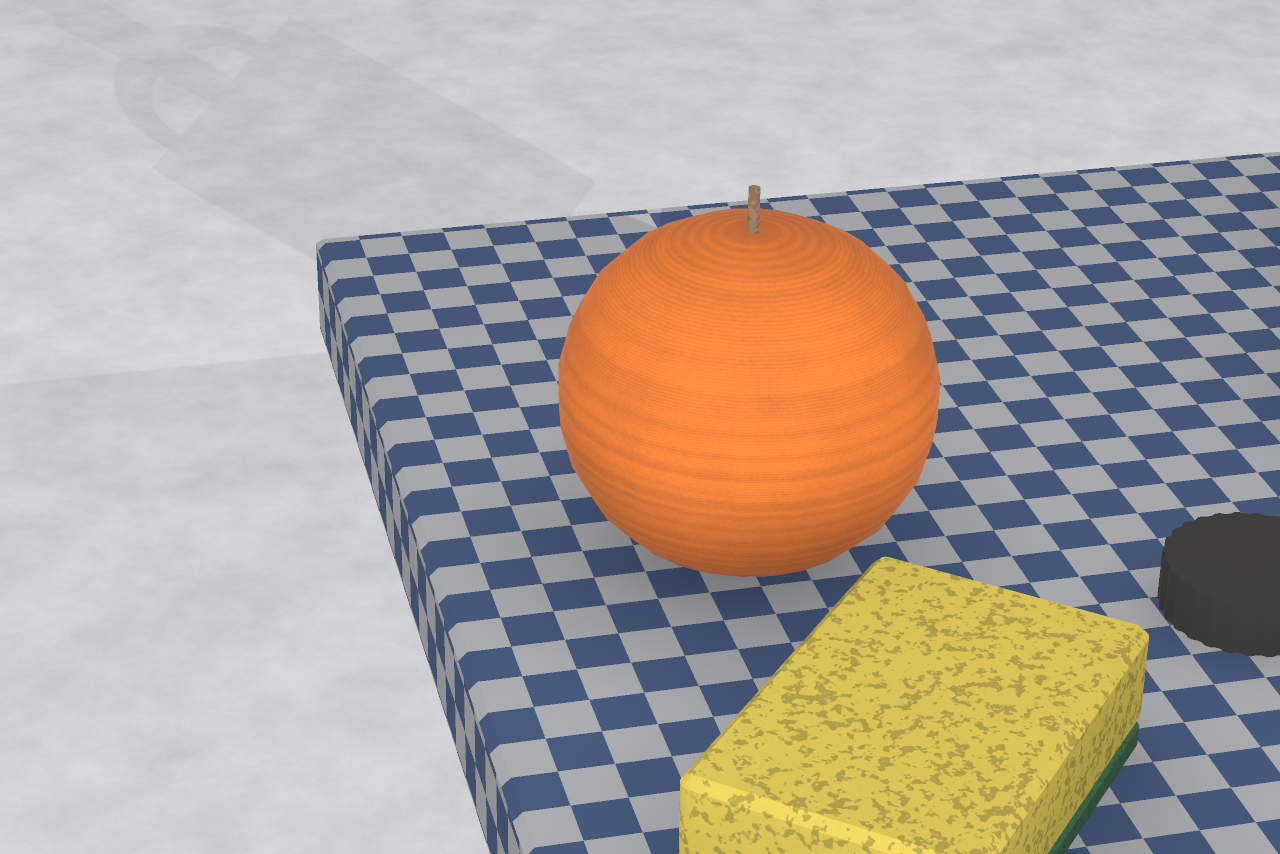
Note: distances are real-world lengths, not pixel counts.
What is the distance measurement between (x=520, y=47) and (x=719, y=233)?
2338 millimetres

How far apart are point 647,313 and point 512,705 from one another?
85mm

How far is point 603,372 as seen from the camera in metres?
0.600

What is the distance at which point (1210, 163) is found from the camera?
836 millimetres

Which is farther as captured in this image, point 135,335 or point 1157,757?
point 135,335

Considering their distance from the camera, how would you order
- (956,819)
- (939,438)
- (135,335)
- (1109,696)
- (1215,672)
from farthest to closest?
(135,335) > (939,438) > (1215,672) > (1109,696) > (956,819)

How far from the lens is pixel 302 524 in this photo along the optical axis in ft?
6.818

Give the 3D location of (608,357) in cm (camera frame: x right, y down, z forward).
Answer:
(-0.7, -1.4, 60.0)

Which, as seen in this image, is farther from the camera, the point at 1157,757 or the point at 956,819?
the point at 1157,757

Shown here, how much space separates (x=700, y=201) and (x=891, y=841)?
2102mm

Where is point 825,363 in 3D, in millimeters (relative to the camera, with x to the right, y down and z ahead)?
(38, -13, 588)

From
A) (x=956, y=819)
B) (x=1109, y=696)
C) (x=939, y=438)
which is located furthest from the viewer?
(x=939, y=438)

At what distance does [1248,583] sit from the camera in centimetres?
60.8

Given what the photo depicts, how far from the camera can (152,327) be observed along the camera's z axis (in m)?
2.354

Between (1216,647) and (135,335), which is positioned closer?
(1216,647)

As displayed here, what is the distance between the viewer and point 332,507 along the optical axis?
2.100 metres

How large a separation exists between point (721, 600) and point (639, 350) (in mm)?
63

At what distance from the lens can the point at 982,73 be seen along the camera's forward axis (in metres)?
2.866

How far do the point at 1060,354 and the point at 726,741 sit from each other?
23.3 cm

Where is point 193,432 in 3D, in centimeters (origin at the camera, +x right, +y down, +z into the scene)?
(-34.1, 0.4, 219.8)

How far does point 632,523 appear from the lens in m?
0.610

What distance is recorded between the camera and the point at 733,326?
23.16 inches

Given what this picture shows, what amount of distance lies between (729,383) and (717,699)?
65mm
